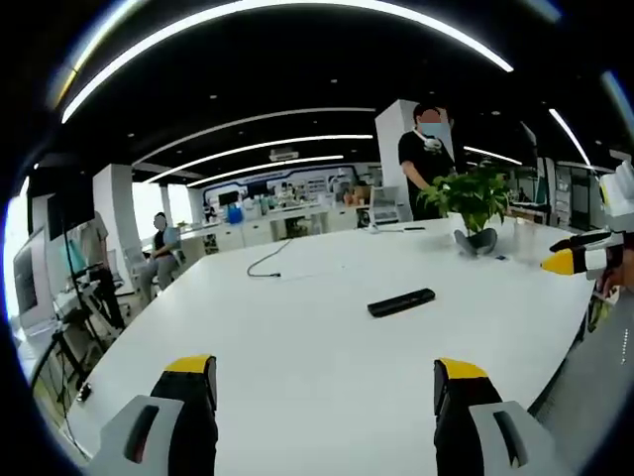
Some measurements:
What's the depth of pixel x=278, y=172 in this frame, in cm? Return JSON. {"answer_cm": 470}
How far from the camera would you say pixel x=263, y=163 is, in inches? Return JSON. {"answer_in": 185}
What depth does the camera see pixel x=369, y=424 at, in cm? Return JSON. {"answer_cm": 17}
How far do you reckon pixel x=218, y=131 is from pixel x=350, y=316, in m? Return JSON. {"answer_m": 3.98}
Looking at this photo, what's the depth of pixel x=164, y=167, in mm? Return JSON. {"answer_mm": 3334}
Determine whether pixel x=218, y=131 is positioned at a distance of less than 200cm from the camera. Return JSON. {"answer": false}
